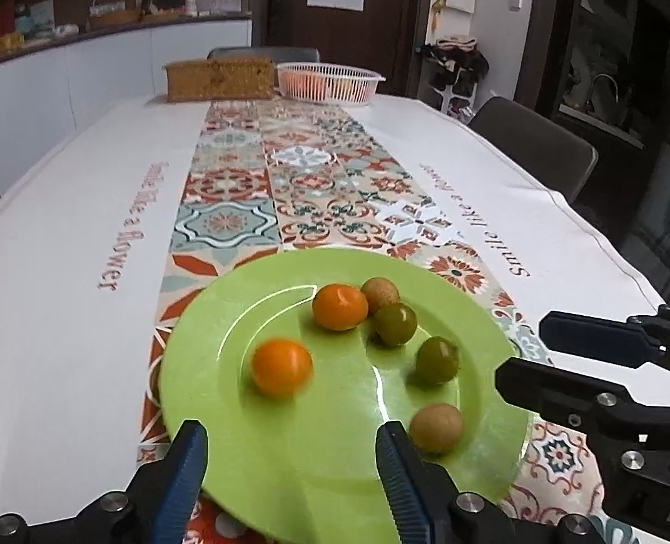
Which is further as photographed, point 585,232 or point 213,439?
point 585,232

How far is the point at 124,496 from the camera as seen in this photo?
67 millimetres

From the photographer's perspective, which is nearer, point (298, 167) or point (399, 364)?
point (399, 364)

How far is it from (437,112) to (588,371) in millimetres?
849

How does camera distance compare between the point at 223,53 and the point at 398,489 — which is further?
the point at 223,53

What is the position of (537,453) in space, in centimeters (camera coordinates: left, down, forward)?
(-12.8, 10.4, 19.4)

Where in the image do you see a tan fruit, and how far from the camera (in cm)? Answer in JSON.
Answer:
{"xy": [381, 294], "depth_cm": 24.9}

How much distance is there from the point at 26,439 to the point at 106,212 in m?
0.269

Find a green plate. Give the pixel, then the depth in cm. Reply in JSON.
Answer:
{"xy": [296, 469], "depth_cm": 16.5}

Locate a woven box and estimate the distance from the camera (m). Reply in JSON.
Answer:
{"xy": [219, 80], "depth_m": 0.785}

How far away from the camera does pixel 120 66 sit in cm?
140.2

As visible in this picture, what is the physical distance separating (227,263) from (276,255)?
1.92 inches

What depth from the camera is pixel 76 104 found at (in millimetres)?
1413

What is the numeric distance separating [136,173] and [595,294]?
0.565 meters

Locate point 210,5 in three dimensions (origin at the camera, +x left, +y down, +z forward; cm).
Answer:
(55.5, -136.2, 151.5)

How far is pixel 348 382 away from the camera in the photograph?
0.708 feet

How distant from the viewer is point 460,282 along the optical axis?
320 mm

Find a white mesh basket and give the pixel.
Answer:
(329, 83)

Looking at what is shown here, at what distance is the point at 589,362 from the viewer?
0.867 ft

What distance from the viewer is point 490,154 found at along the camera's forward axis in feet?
2.275

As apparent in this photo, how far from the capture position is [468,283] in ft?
1.058
